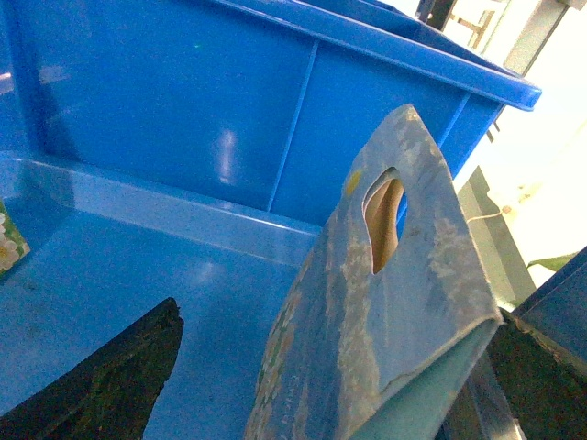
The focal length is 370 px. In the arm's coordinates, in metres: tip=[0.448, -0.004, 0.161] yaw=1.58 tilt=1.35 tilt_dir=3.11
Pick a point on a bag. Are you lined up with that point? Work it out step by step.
Bag: at (386, 323)
Going straight down, the gripper lands at: (314, 353)
Gap right in the picture: about 0.008 m
Gap up in the picture: about -0.013 m (measured in the arm's xy plane; from this camera angle, the point appears above the landing spot)
Picture right, in the arm's axes = (cos(yaw), sin(yaw)) = (cos(1.58), sin(1.58)) = (-0.009, 1.000)
Picture up, in the arm's axes = (-sin(yaw), cos(yaw)) = (-1.000, -0.009)
Move = gap right * picture right + gap up * picture up = 0.008 * (-0.009, 1.000) + (-0.013) * (-1.000, -0.009) = (0.013, 0.008) m
New position = tip + move = (0.448, -0.004) + (0.013, 0.008) = (0.461, 0.004) m
Length of the move = sqrt(0.013^2 + 0.008^2) = 0.015 m
Lined up (within 0.02 m)? 0.015 < 0.02, so yes
